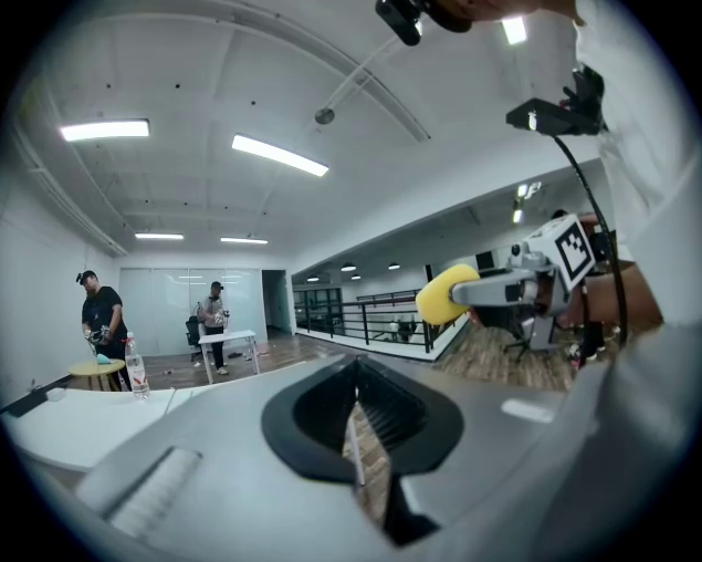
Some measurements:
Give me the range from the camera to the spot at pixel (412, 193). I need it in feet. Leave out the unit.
7.5
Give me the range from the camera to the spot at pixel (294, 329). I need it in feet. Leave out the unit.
17.3
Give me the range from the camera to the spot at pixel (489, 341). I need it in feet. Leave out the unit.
7.4
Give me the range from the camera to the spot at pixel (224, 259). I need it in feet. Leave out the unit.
13.7
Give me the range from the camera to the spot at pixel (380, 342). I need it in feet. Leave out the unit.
10.0
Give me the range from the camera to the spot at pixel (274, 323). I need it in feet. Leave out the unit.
19.3
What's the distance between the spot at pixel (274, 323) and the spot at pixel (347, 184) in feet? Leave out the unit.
17.5
